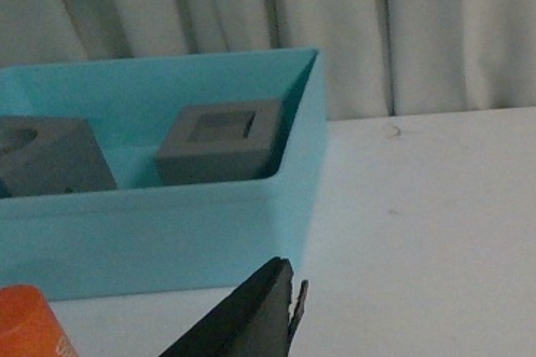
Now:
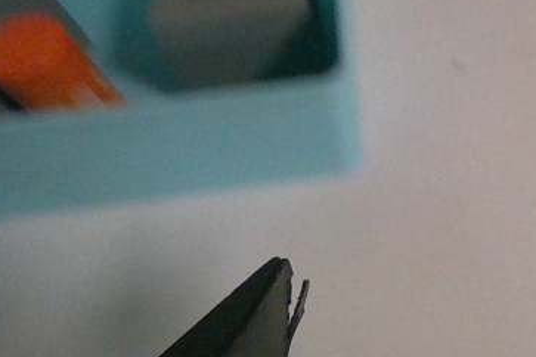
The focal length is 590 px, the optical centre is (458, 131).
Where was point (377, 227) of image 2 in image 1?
hidden
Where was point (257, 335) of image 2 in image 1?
on the gripper
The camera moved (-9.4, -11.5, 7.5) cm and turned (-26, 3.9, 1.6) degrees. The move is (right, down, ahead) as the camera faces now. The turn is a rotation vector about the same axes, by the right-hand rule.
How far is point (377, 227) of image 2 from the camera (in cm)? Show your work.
In image 1: hidden, so can't triangulate
Depth ≈ 36.9 cm
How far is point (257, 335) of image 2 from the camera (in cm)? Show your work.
In image 1: it moves with the camera, so can't triangulate
Depth ≈ 8.4 cm
